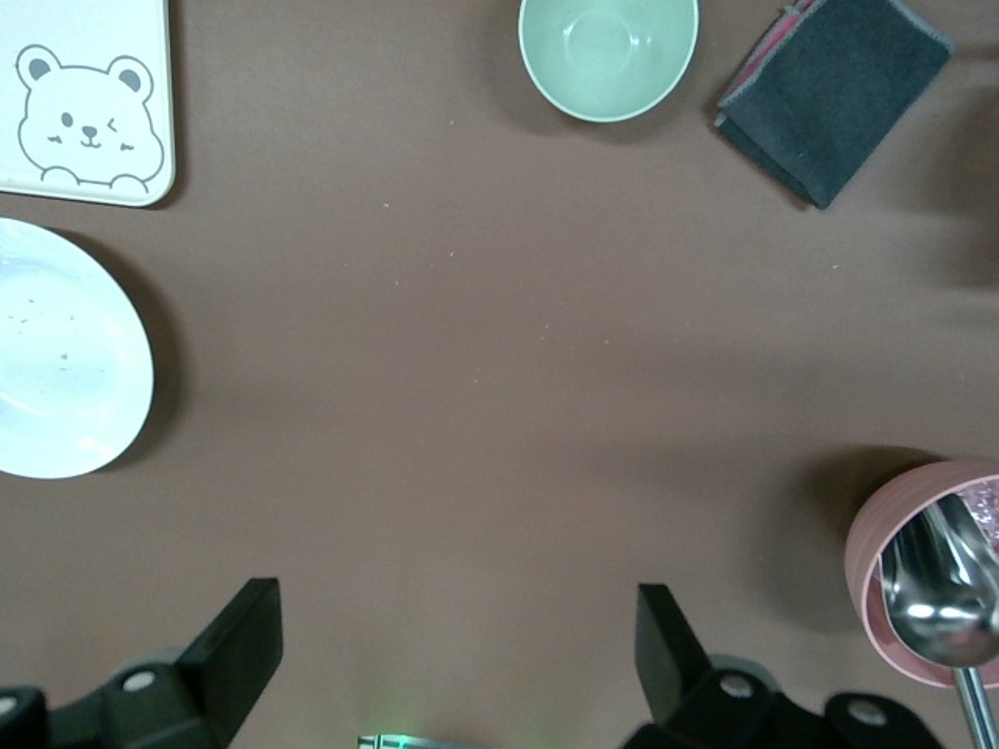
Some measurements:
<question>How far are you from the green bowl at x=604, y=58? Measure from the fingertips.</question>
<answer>0.420 m</answer>
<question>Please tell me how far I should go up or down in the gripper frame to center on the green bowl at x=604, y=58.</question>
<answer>0.263 m up</answer>
